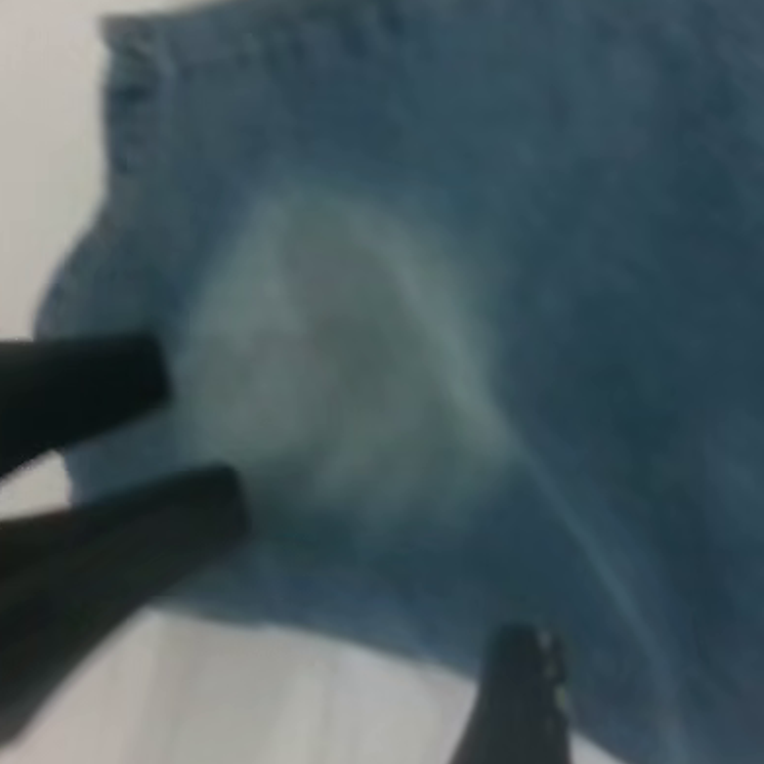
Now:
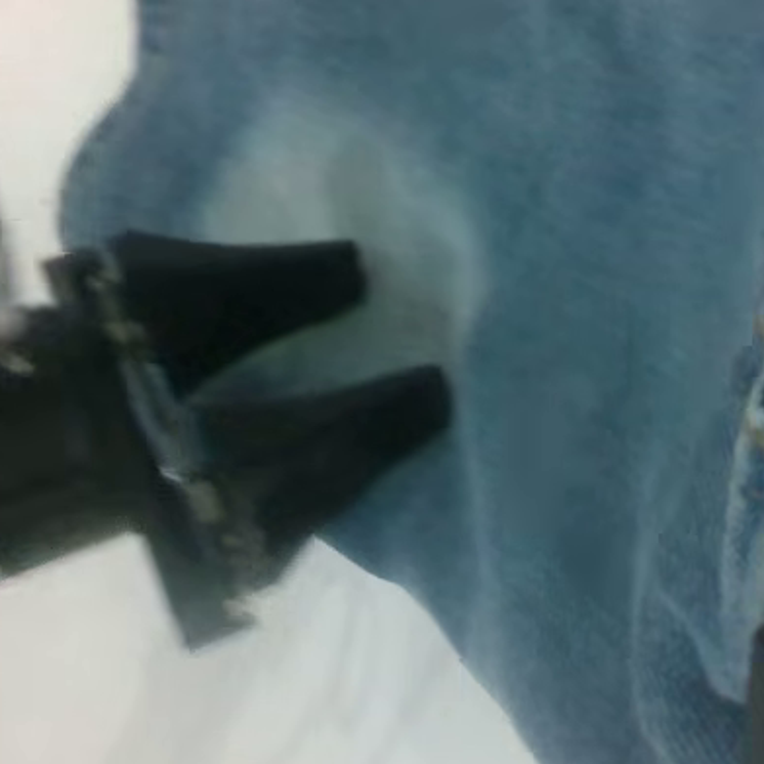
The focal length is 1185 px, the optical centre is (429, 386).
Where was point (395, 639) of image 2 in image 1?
[397, 732]
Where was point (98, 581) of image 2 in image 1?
[73, 719]
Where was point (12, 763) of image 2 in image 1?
out of view
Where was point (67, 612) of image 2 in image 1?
[42, 759]
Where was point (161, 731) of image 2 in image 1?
out of view
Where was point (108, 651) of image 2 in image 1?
out of view
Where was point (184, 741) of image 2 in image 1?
out of view
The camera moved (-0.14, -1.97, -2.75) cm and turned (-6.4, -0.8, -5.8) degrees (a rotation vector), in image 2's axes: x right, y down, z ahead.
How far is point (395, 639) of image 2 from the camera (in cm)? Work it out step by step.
In image 1: (397, 732)
Lens distortion: small
Without the rotation = (397, 732) rotated by (6.4, 0.8, 5.8) degrees = (387, 588)
Shift in y = 588 - 639 = -51 px
Pixels from centre = 588 - 386 = 202 px
Depth = (focal length · move down - pixels from centre · move ahead) / shift = (1185 · (-1.97) - 202 · (-2.75)) / (-51) = (-2334.45 - (-555.5)) / (-51) = -1778.95 / (-51) = 34.9 cm
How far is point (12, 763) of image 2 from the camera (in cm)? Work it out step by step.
In image 1: out of view, so can't triangulate
Estimated depth ≈ 55.5 cm
